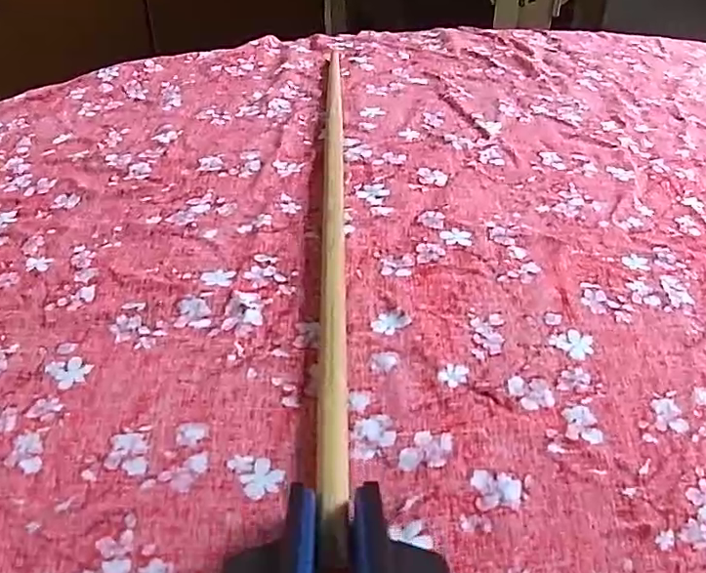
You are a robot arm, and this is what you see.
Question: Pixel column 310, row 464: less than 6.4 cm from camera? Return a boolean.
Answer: False

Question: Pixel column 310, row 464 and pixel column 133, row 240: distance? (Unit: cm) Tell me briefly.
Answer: Best guess: 10.3 cm.

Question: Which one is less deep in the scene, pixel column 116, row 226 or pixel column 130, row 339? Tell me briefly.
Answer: pixel column 130, row 339

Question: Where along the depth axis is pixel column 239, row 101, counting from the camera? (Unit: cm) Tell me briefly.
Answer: It's roughly 26.7 cm from the lens.

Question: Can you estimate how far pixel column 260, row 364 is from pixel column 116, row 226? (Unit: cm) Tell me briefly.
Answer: That's roughly 8.2 cm.

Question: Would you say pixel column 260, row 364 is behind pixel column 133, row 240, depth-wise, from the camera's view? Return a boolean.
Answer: False

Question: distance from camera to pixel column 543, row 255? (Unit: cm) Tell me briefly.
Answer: 19.3 cm.

